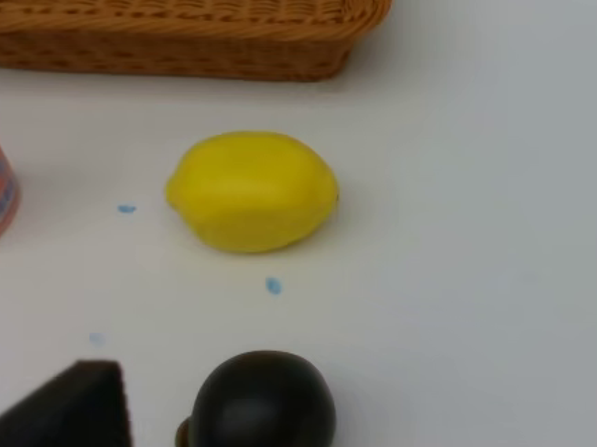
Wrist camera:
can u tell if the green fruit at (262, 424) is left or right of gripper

Left

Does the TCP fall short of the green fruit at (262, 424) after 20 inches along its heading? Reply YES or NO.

NO

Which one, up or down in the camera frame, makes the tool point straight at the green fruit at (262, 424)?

Down

